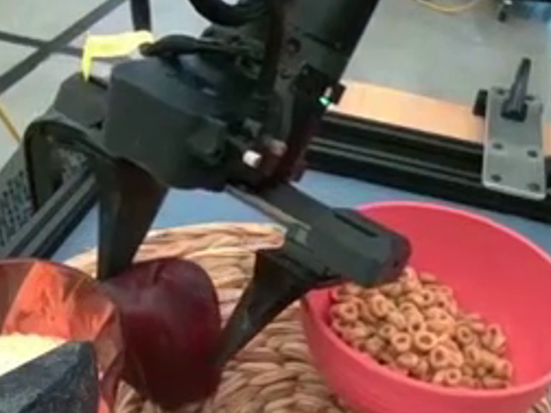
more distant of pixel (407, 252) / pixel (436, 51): pixel (436, 51)
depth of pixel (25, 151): 0.577 m
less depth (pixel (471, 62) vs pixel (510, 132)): pixel (510, 132)
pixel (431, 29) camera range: 3.252 m
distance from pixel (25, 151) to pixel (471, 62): 2.688 m
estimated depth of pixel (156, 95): 0.269 m
